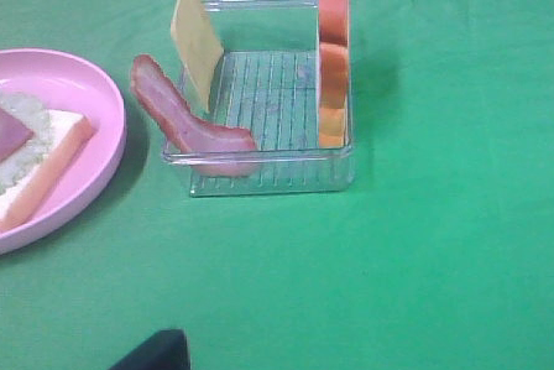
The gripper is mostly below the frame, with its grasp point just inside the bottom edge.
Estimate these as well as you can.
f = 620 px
For the fingers to line up with the bread slice at (4,212), the hand should shift 24.0 cm to the left.
For alignment with the reddish bacon strip at (197,135), the direction of travel is left.
The distance from the camera to the reddish bacon strip at (197,135) is 44.7 cm.
